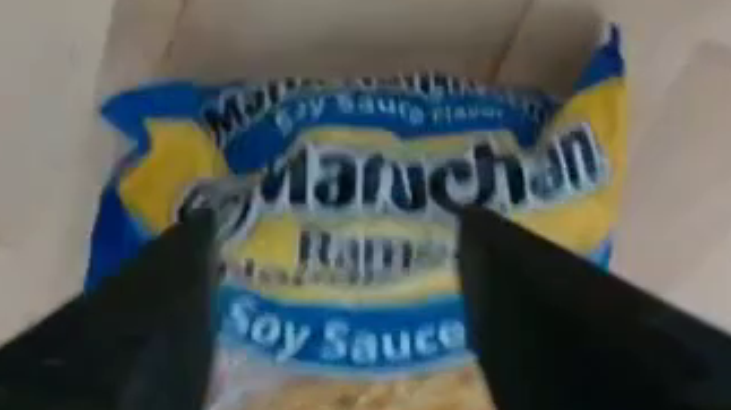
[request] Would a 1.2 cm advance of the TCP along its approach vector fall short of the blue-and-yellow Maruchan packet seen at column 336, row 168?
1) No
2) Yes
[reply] 2
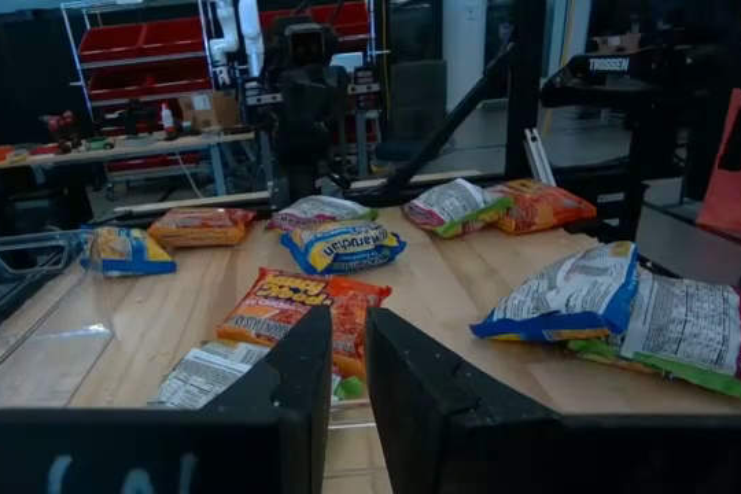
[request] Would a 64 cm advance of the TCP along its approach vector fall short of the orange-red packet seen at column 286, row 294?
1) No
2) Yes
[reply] 1
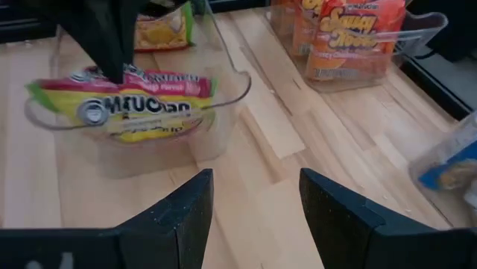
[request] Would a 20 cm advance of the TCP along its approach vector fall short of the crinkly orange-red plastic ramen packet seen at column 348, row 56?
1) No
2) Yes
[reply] 2
